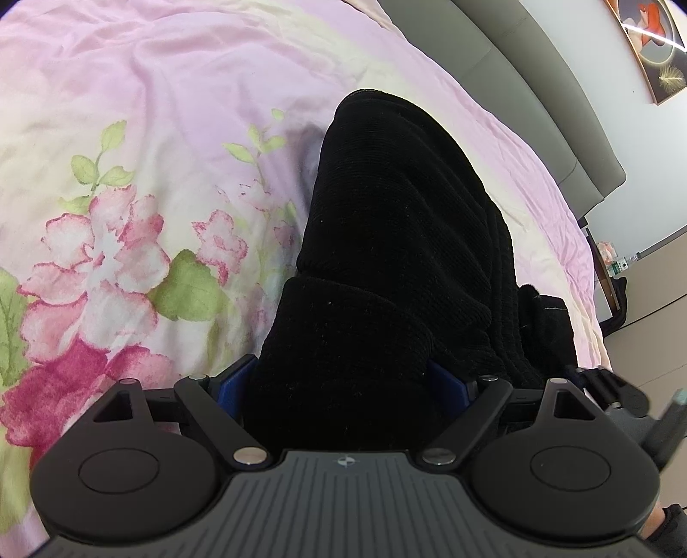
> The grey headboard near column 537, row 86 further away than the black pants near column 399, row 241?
Yes.
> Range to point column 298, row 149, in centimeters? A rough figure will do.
About 24 cm.
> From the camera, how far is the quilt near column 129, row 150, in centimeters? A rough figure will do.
I'd estimate 14 cm.
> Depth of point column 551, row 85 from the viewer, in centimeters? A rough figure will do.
Depth: 91 cm.
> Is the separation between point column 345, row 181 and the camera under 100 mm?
No.
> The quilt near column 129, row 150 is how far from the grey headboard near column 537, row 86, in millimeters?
The distance is about 1399 mm.
